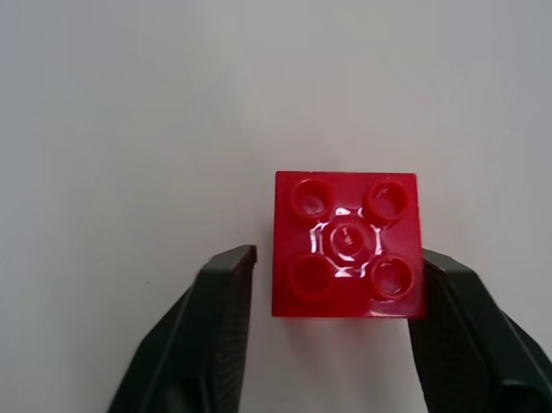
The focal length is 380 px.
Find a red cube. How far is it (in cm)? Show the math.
Location: (349, 255)
Opposite edges: (274, 243), (421, 244)
Size in the image = sqrt((421 - 274)^2 + (244 - 243)^2) = 147 px
Real size: about 3.2 cm
Distance = focal length * real size / size in the image = 380 * 3.2 / 147 = 8.3 cm
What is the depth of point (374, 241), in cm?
8.2
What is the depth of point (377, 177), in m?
0.085
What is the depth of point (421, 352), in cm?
8.4
